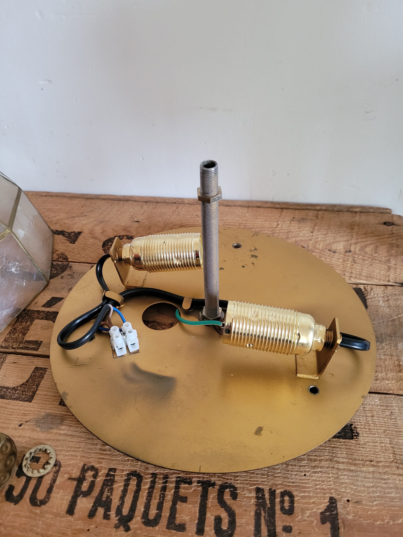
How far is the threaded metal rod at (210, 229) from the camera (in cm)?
25.4
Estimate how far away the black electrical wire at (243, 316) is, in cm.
27.9
